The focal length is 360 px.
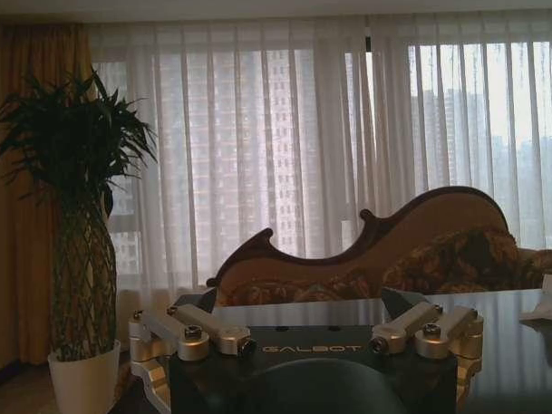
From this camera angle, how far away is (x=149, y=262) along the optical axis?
8.292ft

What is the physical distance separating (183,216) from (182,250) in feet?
0.798

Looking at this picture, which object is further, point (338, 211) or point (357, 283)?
point (338, 211)

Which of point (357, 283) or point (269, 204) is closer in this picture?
point (357, 283)

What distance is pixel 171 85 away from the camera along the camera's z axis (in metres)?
2.537

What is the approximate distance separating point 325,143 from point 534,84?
1617 mm

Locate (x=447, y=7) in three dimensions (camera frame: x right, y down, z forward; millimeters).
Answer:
(1136, -1323, 2349)

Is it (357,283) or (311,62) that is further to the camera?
(311,62)

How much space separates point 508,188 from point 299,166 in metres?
1.544

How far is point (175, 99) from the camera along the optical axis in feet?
8.321

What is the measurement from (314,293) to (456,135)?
68.89 inches

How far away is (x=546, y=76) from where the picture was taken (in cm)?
260.1

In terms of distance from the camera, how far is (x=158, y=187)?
2532mm

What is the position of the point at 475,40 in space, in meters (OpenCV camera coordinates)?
(1.470, -1.230, 2.604)

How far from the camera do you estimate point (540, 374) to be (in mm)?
365

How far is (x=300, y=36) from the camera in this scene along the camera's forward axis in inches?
100.55

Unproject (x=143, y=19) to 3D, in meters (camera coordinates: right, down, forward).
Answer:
(-0.867, -1.231, 2.354)

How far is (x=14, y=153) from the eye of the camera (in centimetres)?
234.2

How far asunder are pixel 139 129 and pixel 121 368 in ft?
4.490

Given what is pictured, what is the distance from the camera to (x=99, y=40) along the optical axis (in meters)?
2.517

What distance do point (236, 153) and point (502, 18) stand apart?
219.8 centimetres
